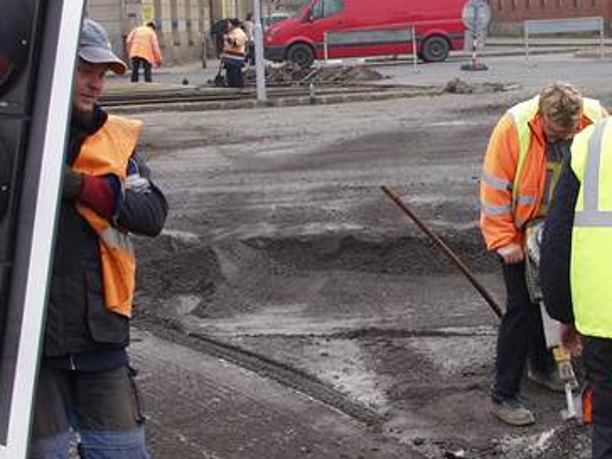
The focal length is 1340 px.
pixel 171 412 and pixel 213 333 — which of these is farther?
pixel 213 333

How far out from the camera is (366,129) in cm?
1668

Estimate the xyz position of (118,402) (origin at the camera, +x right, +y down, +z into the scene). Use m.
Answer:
(-0.57, 0.52, 4.09)

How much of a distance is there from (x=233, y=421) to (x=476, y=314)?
2.55 meters

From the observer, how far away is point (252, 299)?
928 cm

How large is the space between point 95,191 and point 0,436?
2.44ft

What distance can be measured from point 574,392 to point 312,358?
1707mm

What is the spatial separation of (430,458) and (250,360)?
2.00 meters

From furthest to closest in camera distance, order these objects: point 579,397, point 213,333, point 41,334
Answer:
1. point 213,333
2. point 579,397
3. point 41,334

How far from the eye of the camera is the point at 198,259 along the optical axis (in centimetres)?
992

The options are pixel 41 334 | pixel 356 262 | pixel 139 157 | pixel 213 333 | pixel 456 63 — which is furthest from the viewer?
pixel 456 63

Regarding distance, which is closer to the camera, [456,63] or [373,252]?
[373,252]

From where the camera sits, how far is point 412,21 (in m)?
35.5

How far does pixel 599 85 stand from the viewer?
22.0 metres

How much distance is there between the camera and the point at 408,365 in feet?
24.4

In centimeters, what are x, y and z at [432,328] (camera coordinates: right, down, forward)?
(78, 61, 822)

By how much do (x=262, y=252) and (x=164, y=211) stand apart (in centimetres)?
613

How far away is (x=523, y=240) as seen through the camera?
6.22 meters

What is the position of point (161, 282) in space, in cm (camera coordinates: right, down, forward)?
(-102, 38, 952)

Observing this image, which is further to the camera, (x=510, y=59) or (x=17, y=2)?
(x=510, y=59)

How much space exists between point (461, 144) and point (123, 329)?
422 inches

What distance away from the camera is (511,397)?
631 cm

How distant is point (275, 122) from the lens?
61.8 feet
